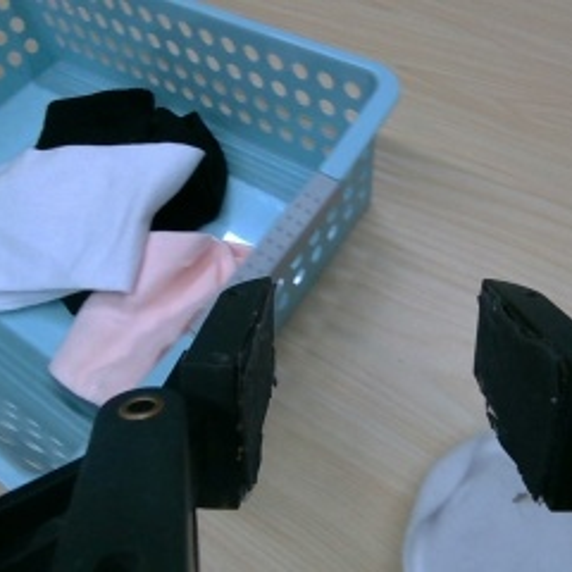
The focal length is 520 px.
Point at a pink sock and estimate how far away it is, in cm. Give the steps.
Location: (141, 315)
Opposite edges: (69, 390), (209, 237)
Apparent size = √((209 - 69)² + (390 - 237)²) = 207 px
True size ≈ 9.4 cm
Depth = focal length · true size / apparent size = 520 · 9.4 / 207 = 23.6 cm
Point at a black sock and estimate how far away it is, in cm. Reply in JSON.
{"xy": [122, 127], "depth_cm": 31.2}
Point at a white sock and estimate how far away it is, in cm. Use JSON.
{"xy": [51, 215], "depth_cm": 26.1}
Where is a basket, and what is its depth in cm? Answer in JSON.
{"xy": [351, 82], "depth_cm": 23.7}
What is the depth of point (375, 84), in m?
0.228
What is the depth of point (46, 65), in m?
0.368
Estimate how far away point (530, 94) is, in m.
0.330
